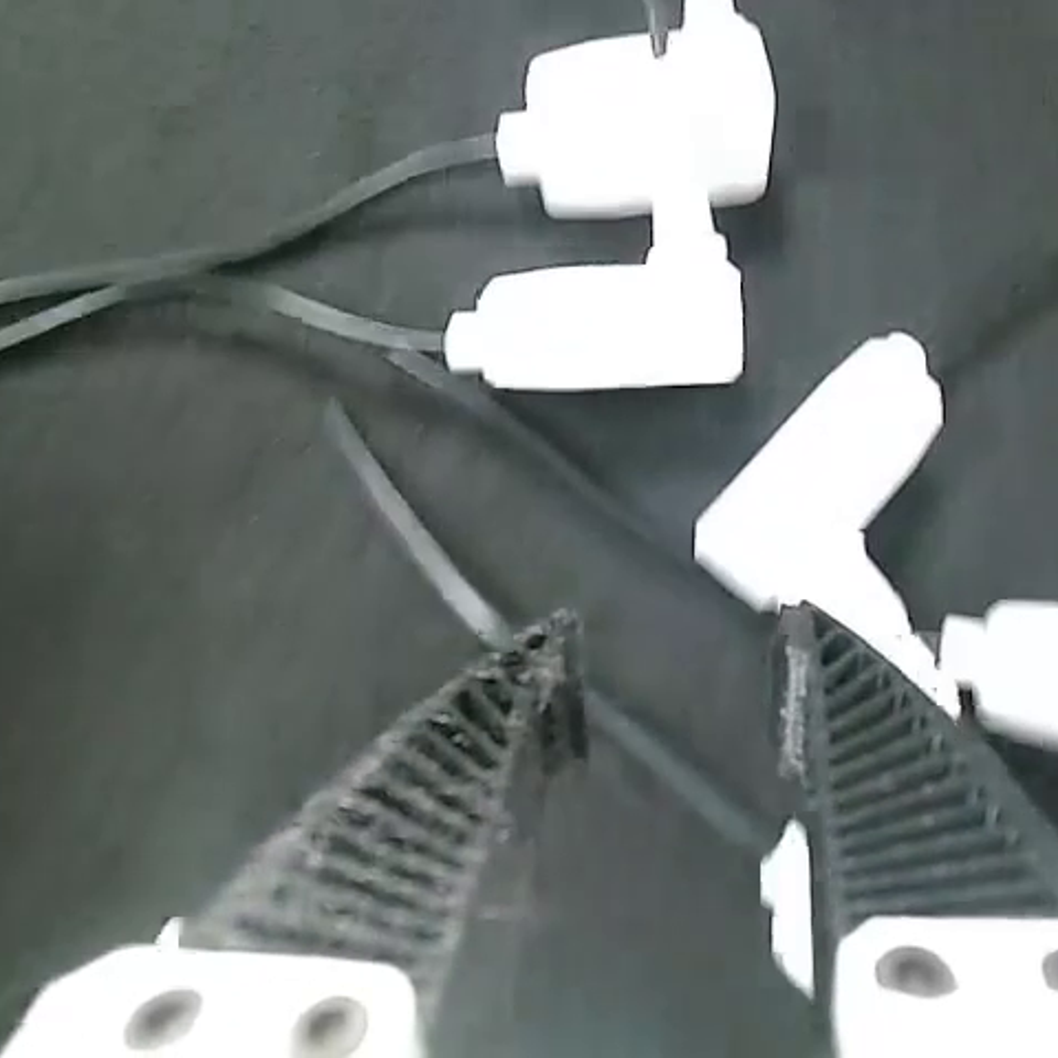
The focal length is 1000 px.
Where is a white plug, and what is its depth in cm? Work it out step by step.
Location: (585, 133)
Edges: (498, 124), (774, 96)
Apparent size = sqrt((774 - 498)^2 + (124 - 96)^2) = 277 px
Real size ≈ 5.6 cm
Distance from the camera = focal length * real size / apparent size = 1000 * 5.6 / 277 = 20.2 cm
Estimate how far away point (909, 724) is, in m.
0.106
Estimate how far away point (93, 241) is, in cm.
21.7
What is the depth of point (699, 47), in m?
0.196
